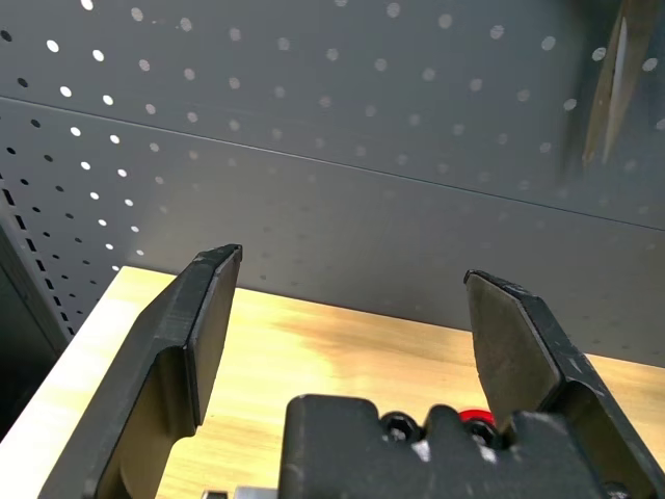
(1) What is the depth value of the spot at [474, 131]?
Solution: ~20.9 cm.
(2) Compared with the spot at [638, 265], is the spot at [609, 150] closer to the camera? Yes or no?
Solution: Yes.
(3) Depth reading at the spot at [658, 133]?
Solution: ~20.1 cm.
